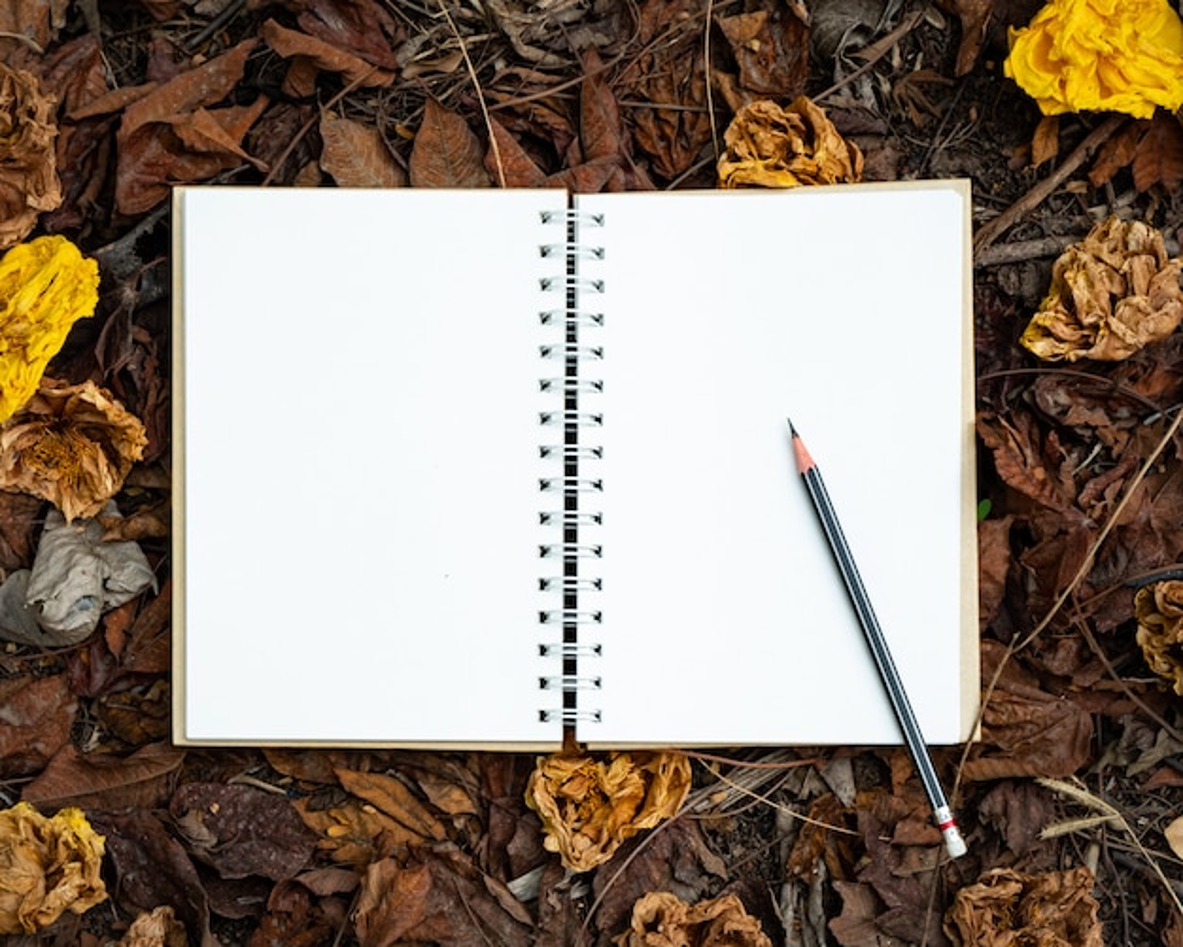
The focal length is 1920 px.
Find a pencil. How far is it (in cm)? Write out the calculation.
Pixel: (879, 647)
Edge pixels: (788, 424), (959, 855)
Span in the image = sqrt((959 - 788)^2 + (855 - 424)^2) = 464 px
True span: about 17.8 cm
Distance = focal length * true span / span in the image = 1920 * 17.8 / 464 = 73.7 cm
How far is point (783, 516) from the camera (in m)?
0.745
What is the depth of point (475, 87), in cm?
75.5
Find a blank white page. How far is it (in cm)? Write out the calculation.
Pixel: (736, 477)
Edge pixels: (773, 741), (792, 193)
Span in the image = sqrt((792 - 773)^2 + (741 - 193)^2) = 548 px
True span: about 21.3 cm
Distance = focal length * true span / span in the image = 1920 * 21.3 / 548 = 74.6 cm
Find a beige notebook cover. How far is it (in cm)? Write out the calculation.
Pixel: (571, 465)
Edge pixels: (180, 477), (968, 454)
Span in the image = sqrt((968 - 180)^2 + (477 - 454)^2) = 788 px
True span: about 30.6 cm
Distance = focal length * true span / span in the image = 1920 * 30.6 / 788 = 74.6 cm
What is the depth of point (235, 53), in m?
0.745
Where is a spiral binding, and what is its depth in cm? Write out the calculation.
Pixel: (569, 465)
Edge pixels: (569, 208), (569, 726)
Span in the image = 726 - 208 = 518 px
True span: about 20.1 cm
Distance = focal length * true span / span in the image = 1920 * 20.1 / 518 = 74.5 cm
